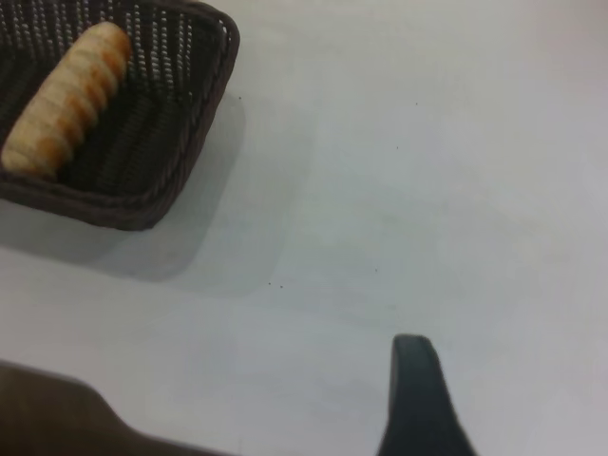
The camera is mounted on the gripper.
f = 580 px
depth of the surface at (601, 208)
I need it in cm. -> about 52.0 cm
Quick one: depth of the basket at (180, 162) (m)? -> about 0.391 m
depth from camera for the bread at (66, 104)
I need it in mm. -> about 433 mm
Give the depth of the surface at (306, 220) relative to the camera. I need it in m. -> about 0.490 m
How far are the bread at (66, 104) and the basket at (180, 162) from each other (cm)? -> about 11.2 cm
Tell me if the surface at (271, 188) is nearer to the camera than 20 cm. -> no
